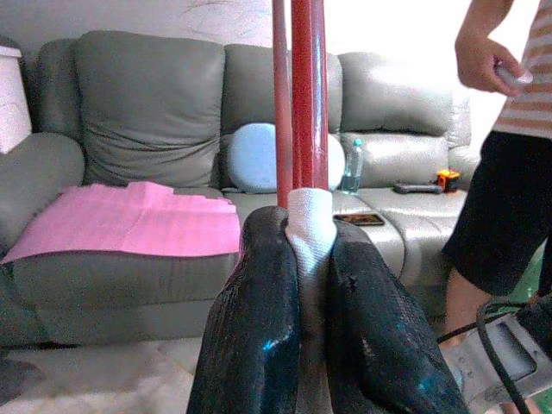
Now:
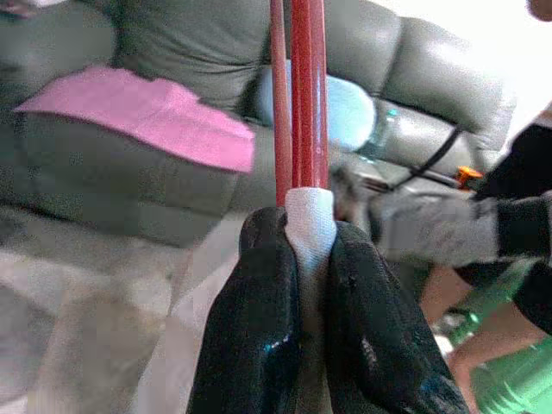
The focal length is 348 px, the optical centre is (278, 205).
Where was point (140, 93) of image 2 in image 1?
[117, 202]
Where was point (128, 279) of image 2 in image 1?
[152, 389]
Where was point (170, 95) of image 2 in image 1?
[146, 194]
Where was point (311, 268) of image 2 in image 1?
moved
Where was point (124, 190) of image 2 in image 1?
[126, 301]
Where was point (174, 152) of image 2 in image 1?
[165, 253]
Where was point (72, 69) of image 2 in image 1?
[48, 200]
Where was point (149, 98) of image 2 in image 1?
[127, 204]
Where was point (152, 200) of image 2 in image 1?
[156, 302]
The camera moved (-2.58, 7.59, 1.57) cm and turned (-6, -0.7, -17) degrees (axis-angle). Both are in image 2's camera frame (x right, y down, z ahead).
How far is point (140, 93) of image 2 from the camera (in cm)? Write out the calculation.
In image 1: (117, 202)
Lens distortion: small
With the camera's turn undone = (117, 202) rotated by (6, 0.7, 17) degrees = (133, 119)
Shift in y = 119 - 93 = 26 px
Pixels from centre = 119 - 205 = -86 px
Depth = (focal length * move down - pixels from centre * move ahead) / shift = (348 * 7.59 - (-86) * 1.57) / 26 = (2641.32 - (-135.02)) / 26 = 2776.34 / 26 = 106.8 cm
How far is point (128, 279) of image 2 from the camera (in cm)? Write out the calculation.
In image 1: (152, 389)
Lens distortion: small
With the camera's turn undone = (152, 389) rotated by (6, 0.7, 17) degrees = (121, 303)
Shift in y = 303 - 279 = 24 px
Pixels from centre = 303 - 205 = 98 px
Depth = (focal length * move down - pixels from centre * move ahead) / shift = (348 * 7.59 - 98 * 1.57) / 24 = (2641.32 - 153.86) / 24 = 2487.46 / 24 = 103.6 cm
